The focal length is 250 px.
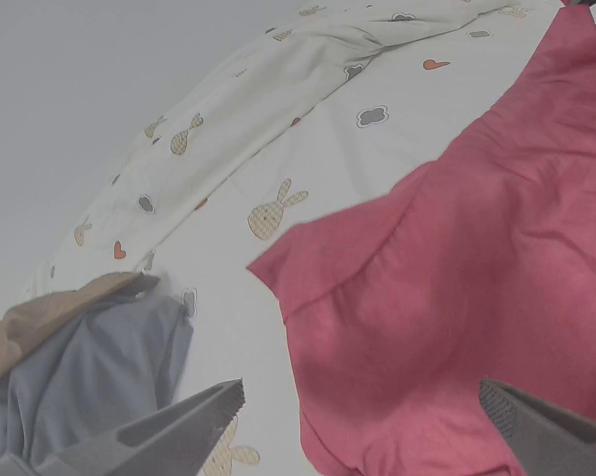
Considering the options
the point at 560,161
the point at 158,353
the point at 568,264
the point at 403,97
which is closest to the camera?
the point at 568,264

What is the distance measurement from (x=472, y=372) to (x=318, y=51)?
48.1 cm

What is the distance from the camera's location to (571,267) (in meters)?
0.105

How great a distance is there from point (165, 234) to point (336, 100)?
1.219ft

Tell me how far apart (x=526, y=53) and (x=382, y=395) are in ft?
1.549

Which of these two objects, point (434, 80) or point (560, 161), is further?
point (434, 80)

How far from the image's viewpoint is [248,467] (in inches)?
6.82

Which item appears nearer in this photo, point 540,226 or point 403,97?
point 540,226

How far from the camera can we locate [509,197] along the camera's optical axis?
121 millimetres

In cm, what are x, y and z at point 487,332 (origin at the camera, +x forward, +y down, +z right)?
(12.5, 6.1, 11.9)

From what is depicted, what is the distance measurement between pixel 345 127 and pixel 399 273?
0.855ft

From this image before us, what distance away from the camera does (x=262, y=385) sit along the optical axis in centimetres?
20.6

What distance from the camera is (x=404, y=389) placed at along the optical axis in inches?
3.84

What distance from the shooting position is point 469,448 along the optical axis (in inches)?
3.90

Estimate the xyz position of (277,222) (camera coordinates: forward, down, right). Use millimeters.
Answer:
(298, -17, -24)

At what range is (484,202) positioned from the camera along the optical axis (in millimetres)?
124

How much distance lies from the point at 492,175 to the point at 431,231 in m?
0.068

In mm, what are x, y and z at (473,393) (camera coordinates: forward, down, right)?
(114, 98, 105)

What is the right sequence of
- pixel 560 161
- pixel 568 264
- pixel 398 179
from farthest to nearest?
pixel 398 179 → pixel 560 161 → pixel 568 264

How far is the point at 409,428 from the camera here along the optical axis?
0.123 m

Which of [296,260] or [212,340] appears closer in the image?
[296,260]

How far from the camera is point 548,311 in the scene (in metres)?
0.106

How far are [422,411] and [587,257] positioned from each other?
16.1 cm
